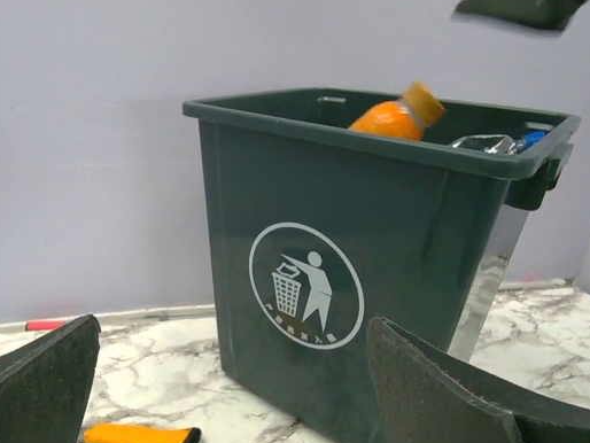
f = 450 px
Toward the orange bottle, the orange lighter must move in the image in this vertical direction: up.
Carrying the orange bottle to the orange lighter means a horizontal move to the left in the frame.
